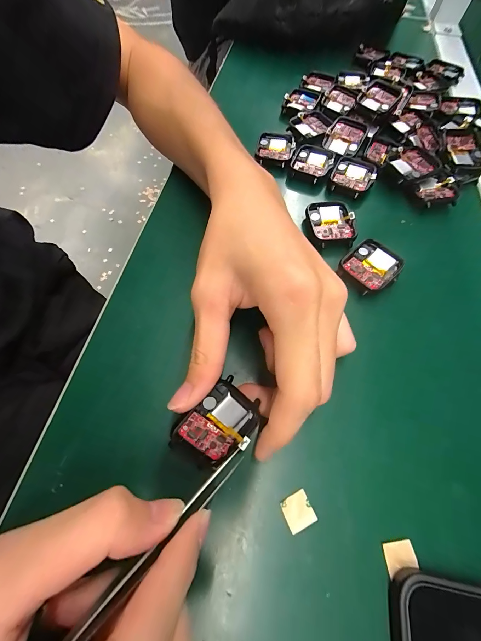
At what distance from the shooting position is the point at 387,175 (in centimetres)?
23.5

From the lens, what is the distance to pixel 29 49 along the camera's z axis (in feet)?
0.61

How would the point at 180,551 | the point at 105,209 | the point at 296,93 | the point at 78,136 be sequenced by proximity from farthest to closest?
the point at 105,209 → the point at 296,93 → the point at 78,136 → the point at 180,551

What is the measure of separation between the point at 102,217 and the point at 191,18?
802mm

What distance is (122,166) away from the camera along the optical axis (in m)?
1.33

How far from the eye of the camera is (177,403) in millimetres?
135

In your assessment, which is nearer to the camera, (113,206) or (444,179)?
(444,179)

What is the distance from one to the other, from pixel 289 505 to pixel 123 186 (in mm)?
1510

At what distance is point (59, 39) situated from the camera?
0.19 metres

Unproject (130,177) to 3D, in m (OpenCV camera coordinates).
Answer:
(-0.569, -0.739, 1.289)

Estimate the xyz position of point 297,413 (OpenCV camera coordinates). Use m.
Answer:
(0.026, 0.041, 0.121)

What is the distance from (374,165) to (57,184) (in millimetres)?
1552

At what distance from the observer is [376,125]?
0.27 meters

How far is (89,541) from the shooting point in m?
0.10

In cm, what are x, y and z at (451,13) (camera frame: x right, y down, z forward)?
(36.1, -52.7, 42.5)

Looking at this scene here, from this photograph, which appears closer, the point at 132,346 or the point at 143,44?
the point at 132,346

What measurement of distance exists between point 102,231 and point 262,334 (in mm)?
1253

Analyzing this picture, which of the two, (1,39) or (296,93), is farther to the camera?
(296,93)

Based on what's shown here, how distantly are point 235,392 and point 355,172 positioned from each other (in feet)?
0.77

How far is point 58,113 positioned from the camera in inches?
8.44

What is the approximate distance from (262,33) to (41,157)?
1490mm

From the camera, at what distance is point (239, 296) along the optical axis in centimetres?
14.1

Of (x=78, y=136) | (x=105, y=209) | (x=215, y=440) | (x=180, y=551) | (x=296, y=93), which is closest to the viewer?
(x=180, y=551)
